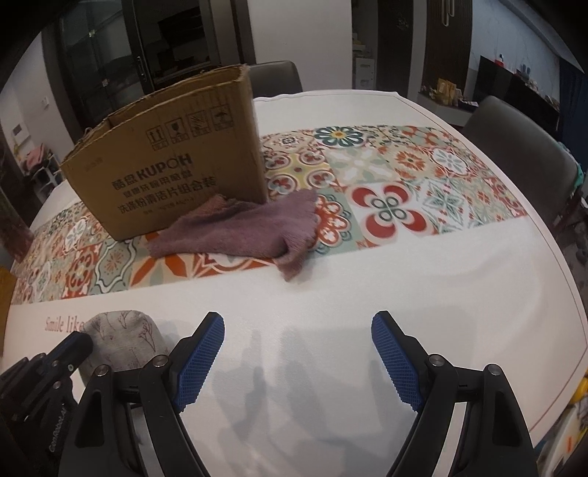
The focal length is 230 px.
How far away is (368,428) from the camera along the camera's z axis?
0.126 metres

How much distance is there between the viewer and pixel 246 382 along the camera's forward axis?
0.155 meters

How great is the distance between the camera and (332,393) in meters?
0.146

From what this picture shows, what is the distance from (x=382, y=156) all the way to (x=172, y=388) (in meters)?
0.374

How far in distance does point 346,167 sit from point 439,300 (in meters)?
0.219

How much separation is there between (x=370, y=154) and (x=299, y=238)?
23.2cm

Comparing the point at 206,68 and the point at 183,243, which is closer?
the point at 183,243

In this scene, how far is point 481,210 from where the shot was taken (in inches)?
9.56

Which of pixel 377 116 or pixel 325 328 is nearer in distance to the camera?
pixel 325 328

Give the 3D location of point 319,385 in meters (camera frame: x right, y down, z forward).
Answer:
(0.017, 0.101, 0.151)

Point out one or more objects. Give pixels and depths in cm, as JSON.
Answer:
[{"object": "round table", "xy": [404, 279], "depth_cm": 19.7}]

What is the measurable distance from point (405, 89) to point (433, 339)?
10.138 ft

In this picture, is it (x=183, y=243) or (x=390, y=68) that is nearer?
(x=183, y=243)

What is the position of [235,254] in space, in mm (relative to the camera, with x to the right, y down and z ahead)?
(-63, 2, 224)

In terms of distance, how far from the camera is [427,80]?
1.612 metres

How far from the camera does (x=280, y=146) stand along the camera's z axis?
0.355m

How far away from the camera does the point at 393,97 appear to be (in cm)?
54.5

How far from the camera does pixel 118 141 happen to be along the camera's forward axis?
0.477 ft
